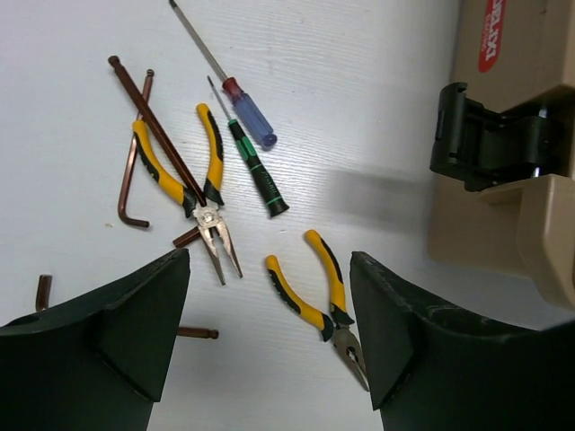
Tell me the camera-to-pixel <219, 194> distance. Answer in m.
Roughly 0.317 m.

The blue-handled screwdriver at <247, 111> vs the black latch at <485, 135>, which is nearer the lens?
The black latch.

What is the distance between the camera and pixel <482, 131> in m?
Roughly 0.228 m.

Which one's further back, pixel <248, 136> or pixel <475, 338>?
Pixel <248, 136>.

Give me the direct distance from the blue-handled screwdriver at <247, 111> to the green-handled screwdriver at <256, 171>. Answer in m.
Roughly 0.057 m.

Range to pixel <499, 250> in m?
Roughly 0.249 m.

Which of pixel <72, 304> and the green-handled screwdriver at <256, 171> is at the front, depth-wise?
Pixel <72, 304>.

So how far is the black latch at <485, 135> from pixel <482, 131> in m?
Roughly 0.003 m.

